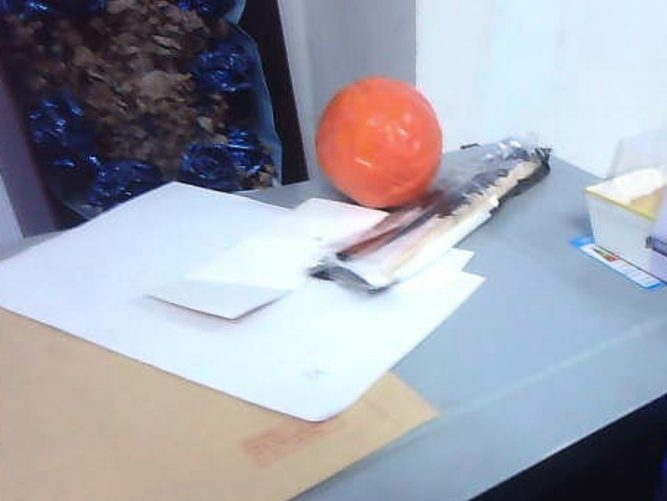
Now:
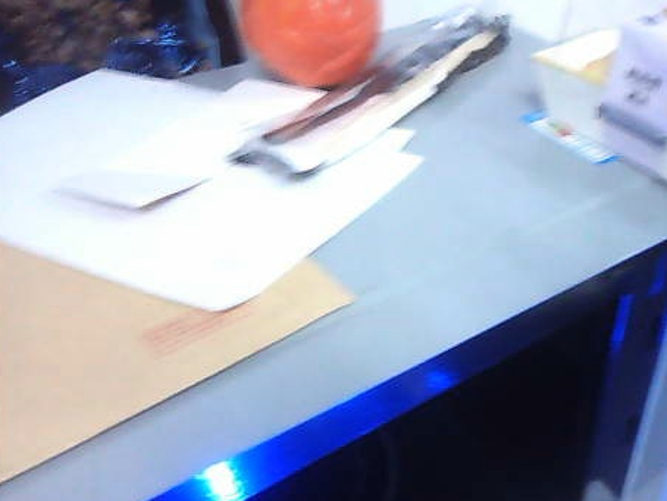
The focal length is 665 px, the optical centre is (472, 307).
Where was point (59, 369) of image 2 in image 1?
[167, 475]
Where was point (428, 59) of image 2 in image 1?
[482, 186]
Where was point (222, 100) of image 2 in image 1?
[295, 217]
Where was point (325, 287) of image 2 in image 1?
[410, 401]
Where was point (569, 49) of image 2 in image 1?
[617, 184]
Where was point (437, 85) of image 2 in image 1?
[491, 210]
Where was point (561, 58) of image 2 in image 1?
[611, 192]
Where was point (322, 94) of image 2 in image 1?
[386, 214]
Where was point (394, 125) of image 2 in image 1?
[455, 246]
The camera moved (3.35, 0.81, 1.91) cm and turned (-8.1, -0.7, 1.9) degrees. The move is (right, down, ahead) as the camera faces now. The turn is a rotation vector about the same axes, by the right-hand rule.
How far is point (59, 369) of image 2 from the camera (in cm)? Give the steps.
Same point in image 1: (167, 475)
Lens distortion: small
Corrected for the turn = (167, 475) rotated by (8.1, 0.7, -1.9) degrees = (189, 387)
Shift in x = 189 − 59 = 130 px
Pixels from centre = 189 − 472 = -283 px
Depth = (focal length × move right − pixels from centre × move ahead) / shift = (665 × 3.35 − (-283) × 1.91) / 130 = (2227.75 − (-540.53)) / 130 = 2768.28 / 130 = 21.3 cm
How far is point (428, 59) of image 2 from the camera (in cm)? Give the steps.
Same point in image 1: (482, 186)
Lens distortion: small
Corrected for the turn = (482, 186) rotated by (8.1, 0.7, -1.9) degrees = (485, 85)
Shift in x = 485 − 428 = 57 px
Pixels from centre = 485 − 472 = 13 px
Depth = (focal length × move right − pixels from centre × move ahead) / shift = (665 × 3.35 − 13 × 1.91) / 57 = (2227.75 − 24.83) / 57 = 2202.92 / 57 = 38.6 cm
